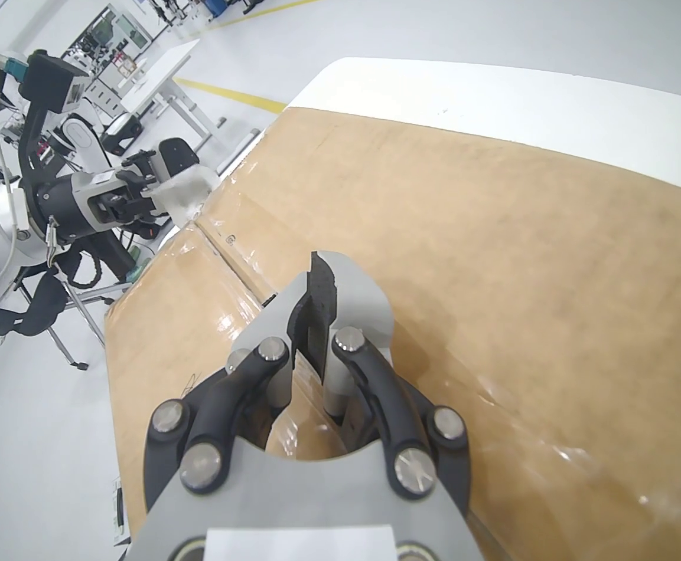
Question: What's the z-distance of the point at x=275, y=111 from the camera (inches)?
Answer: 75.5 inches

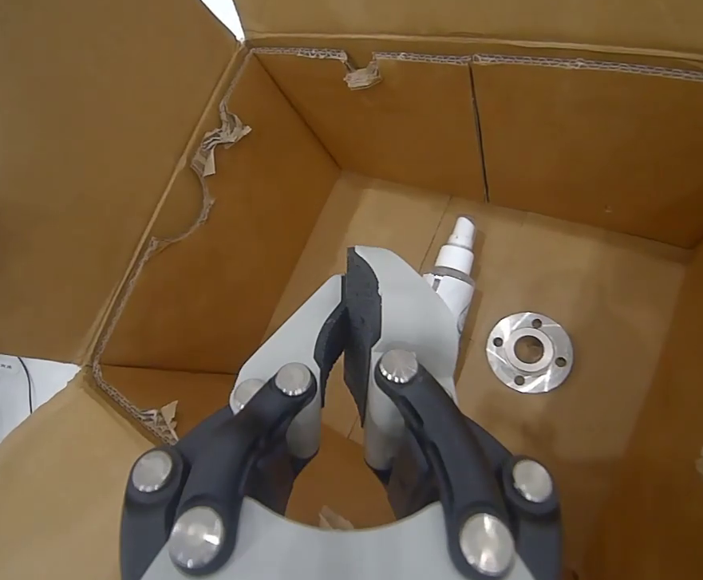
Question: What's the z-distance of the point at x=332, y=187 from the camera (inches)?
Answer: 14.4 inches

